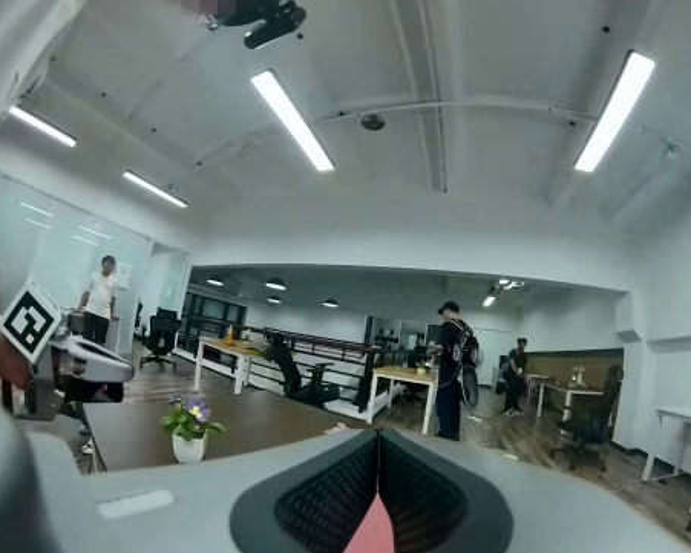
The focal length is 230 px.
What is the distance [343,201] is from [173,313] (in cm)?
317.2

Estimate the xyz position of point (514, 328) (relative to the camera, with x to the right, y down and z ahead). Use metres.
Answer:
(3.625, 1.039, 4.088)

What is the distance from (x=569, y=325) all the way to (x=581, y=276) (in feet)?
6.562

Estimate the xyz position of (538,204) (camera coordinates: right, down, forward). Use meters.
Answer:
(2.400, -1.024, 2.334)

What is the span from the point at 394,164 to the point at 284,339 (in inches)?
102.13

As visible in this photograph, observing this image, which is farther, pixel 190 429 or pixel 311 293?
pixel 311 293

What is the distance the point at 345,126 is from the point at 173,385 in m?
3.900

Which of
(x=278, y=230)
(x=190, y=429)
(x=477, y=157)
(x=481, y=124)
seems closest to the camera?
(x=190, y=429)

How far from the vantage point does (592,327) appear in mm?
2346

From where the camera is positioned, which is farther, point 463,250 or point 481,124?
point 463,250

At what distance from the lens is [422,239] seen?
2.842 meters

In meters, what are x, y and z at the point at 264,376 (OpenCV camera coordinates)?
(-1.294, 1.495, 3.319)

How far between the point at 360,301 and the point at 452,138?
357.9 cm

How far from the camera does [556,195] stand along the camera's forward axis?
2.064 m

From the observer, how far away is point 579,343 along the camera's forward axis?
2.590m

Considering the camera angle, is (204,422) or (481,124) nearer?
(204,422)

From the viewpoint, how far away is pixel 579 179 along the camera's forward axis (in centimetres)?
168.1

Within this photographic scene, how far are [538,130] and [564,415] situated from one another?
373.5 centimetres

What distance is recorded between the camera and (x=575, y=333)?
277.8 centimetres

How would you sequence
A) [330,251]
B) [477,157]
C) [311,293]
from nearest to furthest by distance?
1. [477,157]
2. [330,251]
3. [311,293]

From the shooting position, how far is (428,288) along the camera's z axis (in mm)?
4786

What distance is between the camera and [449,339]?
6.991 feet

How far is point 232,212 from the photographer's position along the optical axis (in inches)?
184.91
